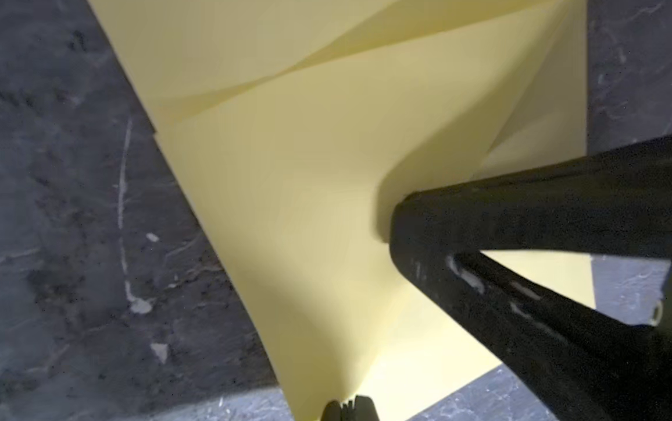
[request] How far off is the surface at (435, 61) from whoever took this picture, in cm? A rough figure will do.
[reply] 8 centimetres.
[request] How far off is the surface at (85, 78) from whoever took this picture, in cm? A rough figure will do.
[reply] 7 centimetres.
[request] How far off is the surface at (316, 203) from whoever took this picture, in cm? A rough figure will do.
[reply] 9 centimetres.
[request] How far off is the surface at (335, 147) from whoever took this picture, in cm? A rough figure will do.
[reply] 8 centimetres.
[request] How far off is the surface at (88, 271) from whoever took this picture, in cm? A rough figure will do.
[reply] 8 centimetres.
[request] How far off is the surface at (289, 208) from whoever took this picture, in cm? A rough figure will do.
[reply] 9 centimetres.
